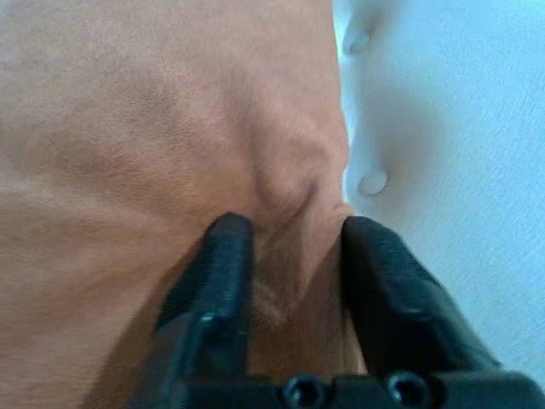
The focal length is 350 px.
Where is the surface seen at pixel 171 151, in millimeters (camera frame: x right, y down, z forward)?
(-28, -14, 95)

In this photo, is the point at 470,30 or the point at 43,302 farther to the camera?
the point at 470,30

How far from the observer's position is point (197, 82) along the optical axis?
0.103 metres

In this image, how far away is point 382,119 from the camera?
232mm

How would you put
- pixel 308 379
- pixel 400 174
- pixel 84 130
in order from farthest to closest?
pixel 400 174, pixel 84 130, pixel 308 379

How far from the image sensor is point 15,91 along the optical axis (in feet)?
0.305

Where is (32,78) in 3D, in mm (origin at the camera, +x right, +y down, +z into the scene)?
(-66, -34, 95)

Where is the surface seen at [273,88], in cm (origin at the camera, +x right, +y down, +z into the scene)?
(0.0, -3.7, 11.2)

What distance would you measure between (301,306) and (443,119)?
0.160 metres

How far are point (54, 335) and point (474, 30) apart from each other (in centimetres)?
27.2

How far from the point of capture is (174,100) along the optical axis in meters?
0.098

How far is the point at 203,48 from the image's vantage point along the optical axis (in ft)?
0.355

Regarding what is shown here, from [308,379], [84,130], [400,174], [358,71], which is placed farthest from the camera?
[358,71]

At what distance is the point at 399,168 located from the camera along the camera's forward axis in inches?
7.88

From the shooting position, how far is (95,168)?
0.089m

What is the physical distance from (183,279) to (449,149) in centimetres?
16.7

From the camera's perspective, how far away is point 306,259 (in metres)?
0.093

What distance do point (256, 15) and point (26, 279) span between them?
106 millimetres

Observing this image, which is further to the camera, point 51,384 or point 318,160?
point 318,160

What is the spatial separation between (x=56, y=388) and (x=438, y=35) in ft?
0.924

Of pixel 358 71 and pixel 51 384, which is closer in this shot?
pixel 51 384

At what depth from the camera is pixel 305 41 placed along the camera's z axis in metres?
0.135

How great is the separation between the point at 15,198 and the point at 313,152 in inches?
3.17
